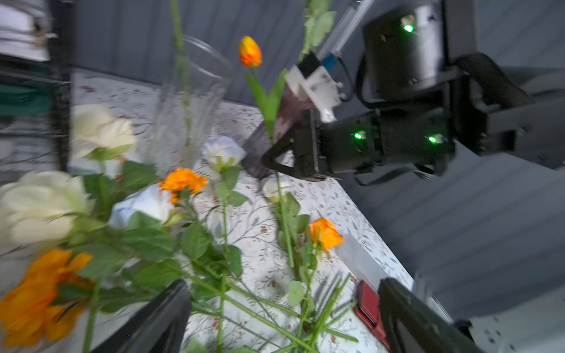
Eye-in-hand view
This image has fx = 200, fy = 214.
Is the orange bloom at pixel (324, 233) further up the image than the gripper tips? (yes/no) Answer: Yes.
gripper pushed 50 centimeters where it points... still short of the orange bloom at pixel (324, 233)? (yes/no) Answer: no
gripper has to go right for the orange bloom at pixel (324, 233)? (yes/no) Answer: yes
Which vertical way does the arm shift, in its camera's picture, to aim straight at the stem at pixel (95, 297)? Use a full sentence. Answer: In my own camera frame, to point at the stem at pixel (95, 297) I have to go down.
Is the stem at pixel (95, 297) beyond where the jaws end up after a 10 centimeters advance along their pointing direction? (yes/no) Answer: no
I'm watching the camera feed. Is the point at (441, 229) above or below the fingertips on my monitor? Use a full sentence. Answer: The point at (441, 229) appears above the fingertips in the picture.
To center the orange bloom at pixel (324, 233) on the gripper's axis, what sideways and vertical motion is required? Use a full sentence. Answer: Aligning the claw with the orange bloom at pixel (324, 233) in gripper coordinates takes 8.7 centimeters right and 19.0 centimeters down.
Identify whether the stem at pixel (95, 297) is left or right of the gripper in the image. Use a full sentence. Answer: To bring the tool in line with the stem at pixel (95, 297), nudge it left.
